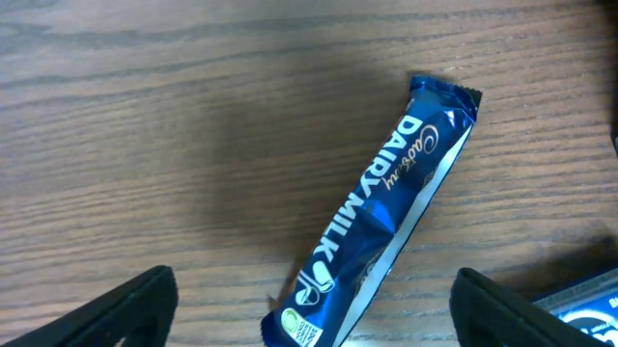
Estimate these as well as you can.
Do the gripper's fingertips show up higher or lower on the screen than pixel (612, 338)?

Higher

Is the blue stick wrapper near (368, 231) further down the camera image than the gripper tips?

No

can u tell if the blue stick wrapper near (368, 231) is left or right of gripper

Right

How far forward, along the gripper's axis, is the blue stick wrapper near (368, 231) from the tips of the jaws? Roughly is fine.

38mm

